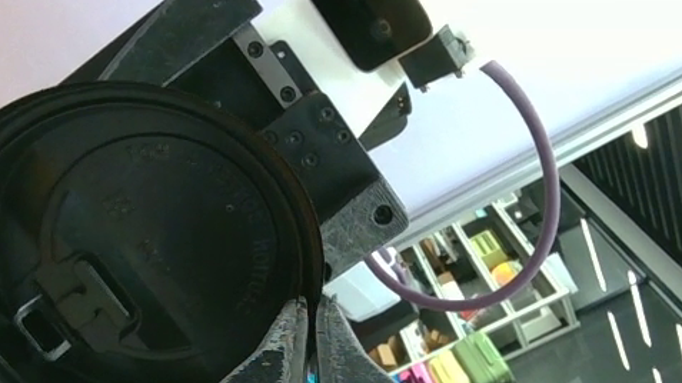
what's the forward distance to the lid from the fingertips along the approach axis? Roughly 2.0 centimetres.
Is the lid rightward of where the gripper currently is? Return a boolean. False
